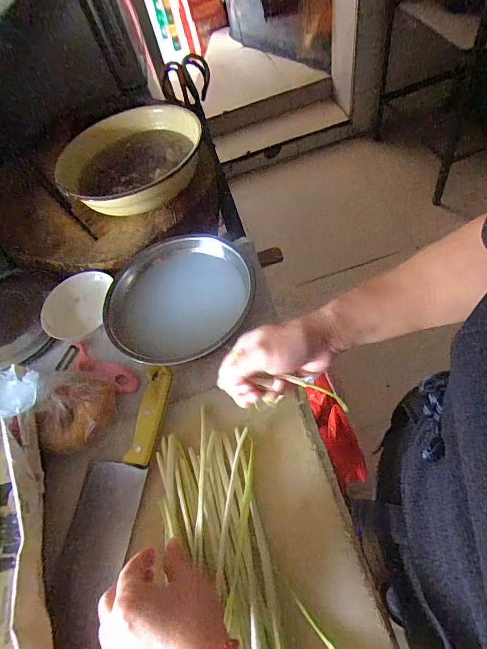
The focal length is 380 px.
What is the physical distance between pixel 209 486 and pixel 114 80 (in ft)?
2.999

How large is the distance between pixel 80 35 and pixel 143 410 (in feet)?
2.697

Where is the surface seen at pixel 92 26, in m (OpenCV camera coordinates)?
(-0.309, -0.608, 0.778)

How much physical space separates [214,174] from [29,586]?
0.609m

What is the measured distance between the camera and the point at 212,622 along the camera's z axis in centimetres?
25.8

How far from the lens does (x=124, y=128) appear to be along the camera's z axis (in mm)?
675

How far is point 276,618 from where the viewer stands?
0.320m

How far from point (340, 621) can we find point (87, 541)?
0.821ft

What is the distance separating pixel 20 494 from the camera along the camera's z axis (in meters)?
0.346

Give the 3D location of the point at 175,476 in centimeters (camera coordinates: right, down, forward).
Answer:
(-6.8, 15.4, 38.6)

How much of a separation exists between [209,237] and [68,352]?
255mm

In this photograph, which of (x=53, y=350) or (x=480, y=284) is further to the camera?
(x=53, y=350)

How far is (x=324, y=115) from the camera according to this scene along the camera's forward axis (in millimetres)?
2052

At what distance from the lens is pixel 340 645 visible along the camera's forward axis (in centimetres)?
30.5

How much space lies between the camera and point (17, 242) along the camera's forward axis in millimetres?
636

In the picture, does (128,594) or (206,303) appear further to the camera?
(206,303)

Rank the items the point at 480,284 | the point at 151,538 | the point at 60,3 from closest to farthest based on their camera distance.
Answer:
1. the point at 480,284
2. the point at 151,538
3. the point at 60,3

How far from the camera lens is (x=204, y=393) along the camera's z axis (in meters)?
0.453

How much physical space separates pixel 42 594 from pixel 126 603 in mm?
114

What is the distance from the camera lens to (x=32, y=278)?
605 millimetres

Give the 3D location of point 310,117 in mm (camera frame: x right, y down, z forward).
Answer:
(357, -1099, 2025)

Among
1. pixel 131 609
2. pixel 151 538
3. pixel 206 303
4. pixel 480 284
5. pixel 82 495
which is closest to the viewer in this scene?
pixel 131 609

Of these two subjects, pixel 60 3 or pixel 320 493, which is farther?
pixel 60 3
